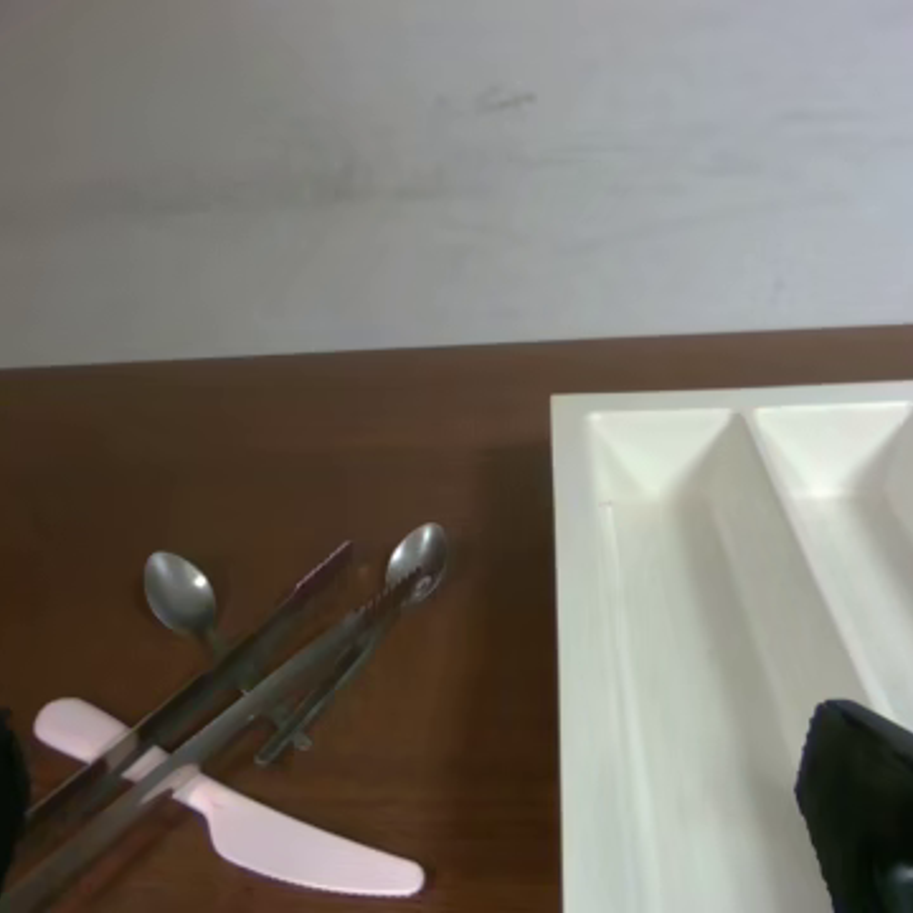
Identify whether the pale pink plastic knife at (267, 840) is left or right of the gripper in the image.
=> left
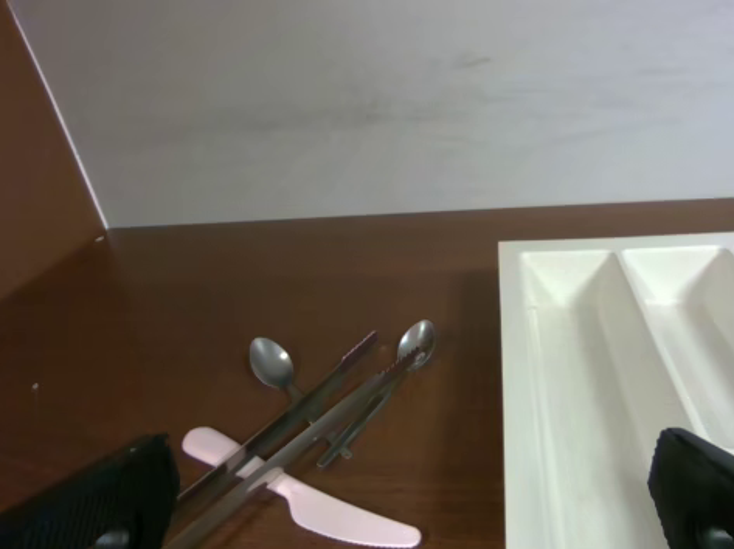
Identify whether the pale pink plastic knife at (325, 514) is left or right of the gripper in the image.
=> left
